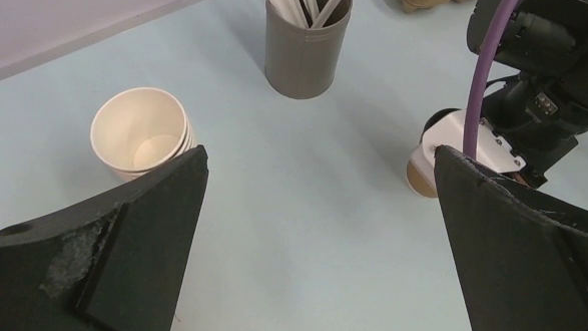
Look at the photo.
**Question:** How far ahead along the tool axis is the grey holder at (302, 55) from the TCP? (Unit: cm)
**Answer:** 27.7 cm

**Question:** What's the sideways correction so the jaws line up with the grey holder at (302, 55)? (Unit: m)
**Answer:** 0.024 m left

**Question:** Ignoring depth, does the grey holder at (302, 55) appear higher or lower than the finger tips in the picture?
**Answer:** higher

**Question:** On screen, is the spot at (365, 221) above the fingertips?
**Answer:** no

